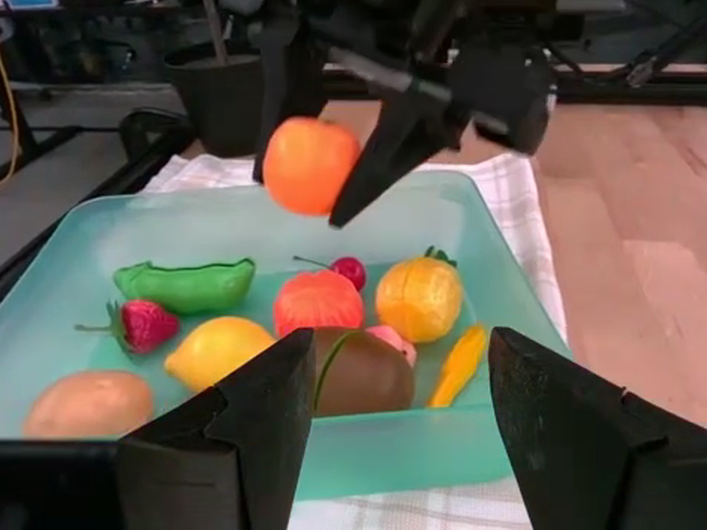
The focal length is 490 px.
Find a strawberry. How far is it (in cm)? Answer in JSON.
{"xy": [143, 324], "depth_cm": 27.7}
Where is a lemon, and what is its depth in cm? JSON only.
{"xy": [222, 351], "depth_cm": 24.0}
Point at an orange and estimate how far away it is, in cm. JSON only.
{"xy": [312, 165], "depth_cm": 24.2}
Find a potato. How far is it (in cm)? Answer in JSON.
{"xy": [87, 406], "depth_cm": 21.4}
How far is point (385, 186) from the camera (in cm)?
25.0
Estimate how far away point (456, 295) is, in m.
0.271
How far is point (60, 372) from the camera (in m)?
0.267
